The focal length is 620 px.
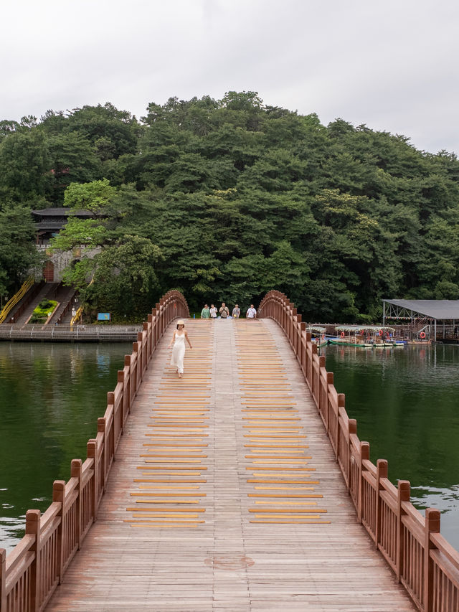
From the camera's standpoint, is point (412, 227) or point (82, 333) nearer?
point (82, 333)

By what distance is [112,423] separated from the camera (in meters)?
10.8

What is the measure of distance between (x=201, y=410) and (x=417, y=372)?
2689 cm

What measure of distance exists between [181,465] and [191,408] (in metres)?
2.78

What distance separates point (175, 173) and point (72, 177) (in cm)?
1510

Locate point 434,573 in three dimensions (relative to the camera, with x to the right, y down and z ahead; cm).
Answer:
(200, 260, 605)

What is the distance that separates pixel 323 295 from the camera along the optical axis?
56.9m

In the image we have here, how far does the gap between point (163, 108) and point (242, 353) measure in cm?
6691

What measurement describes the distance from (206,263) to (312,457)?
4006 centimetres

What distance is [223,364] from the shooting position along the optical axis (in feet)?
56.2

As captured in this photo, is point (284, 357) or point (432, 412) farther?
point (432, 412)

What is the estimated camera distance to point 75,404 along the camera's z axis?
1051 inches

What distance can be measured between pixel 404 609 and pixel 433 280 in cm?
6020

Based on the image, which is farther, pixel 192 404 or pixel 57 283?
pixel 57 283

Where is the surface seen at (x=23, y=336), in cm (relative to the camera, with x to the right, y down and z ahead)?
(-1596, 239, 4822)

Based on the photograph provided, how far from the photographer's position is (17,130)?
223ft

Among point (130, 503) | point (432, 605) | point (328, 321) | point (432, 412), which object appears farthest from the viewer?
point (328, 321)

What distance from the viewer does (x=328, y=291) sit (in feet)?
187

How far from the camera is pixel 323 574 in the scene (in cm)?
745

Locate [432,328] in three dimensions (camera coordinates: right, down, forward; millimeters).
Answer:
(18643, 2039, 57125)

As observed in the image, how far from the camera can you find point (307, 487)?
10.2 metres

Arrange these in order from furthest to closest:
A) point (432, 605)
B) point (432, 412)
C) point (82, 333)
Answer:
point (82, 333), point (432, 412), point (432, 605)

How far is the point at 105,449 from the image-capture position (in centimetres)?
1002
